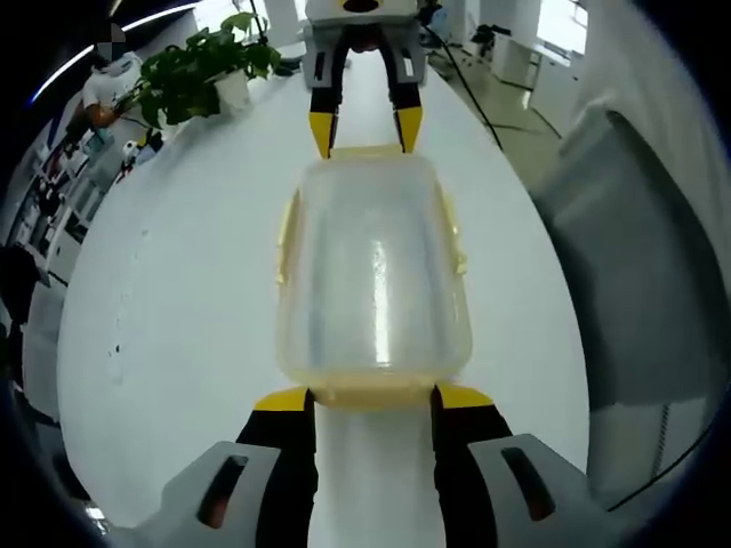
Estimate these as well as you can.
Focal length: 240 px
Say whether the white table at pixel column 170, row 285 is located less than 10 cm from the camera that shot this. True or false?
false
Along the viewing direction, how far away is point column 513, row 102?
195.8 cm
Checking: how far is point column 564, row 389 from my camera right now?
15.2 cm
How far into the scene is point column 416, row 238, counting from the camera?
22.5 cm
For this image, determine the depth of point column 346, row 110.
36.1 cm
Please compare point column 243, row 160 and point column 441, row 297 and say which is nearer to the camera.
point column 441, row 297
